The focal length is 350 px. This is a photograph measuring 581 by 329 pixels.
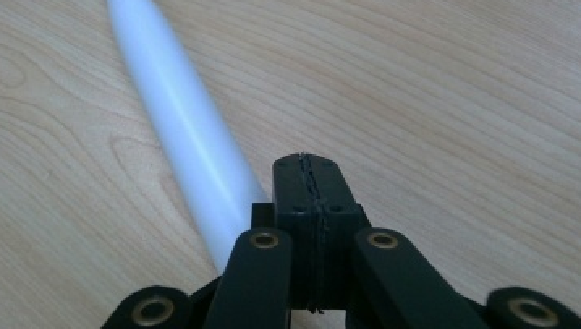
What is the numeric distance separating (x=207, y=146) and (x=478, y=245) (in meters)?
0.102

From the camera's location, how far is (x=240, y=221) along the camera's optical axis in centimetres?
9.4

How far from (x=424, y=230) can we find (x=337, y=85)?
0.069m

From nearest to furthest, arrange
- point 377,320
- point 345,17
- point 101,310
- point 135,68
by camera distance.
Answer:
point 377,320 → point 101,310 → point 135,68 → point 345,17

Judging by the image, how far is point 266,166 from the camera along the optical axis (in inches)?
5.43

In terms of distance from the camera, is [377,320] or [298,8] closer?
[377,320]

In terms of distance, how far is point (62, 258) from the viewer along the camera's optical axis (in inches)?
4.77

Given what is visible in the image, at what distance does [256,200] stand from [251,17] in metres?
0.106

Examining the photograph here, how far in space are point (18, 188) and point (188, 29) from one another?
9.8 centimetres

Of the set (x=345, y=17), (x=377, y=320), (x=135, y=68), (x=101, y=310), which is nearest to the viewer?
(x=377, y=320)

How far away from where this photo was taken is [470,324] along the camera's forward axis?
2.01 inches

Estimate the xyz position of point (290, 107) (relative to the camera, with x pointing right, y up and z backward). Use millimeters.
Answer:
(0, 24, -149)

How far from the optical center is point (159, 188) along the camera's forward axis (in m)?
0.132

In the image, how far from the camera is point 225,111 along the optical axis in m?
0.147

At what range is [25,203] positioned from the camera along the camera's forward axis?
0.419 feet

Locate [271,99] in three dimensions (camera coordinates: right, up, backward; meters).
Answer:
(-0.008, 0.028, -0.150)

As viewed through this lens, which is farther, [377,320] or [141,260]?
[141,260]

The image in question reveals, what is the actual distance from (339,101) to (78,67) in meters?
0.117

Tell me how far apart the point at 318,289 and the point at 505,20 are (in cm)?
16.7

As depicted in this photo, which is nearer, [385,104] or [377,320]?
[377,320]

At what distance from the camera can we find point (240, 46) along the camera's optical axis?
0.160 metres

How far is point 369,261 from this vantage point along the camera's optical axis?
65 mm

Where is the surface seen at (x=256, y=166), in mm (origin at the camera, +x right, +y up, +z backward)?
(-13, -1, -137)
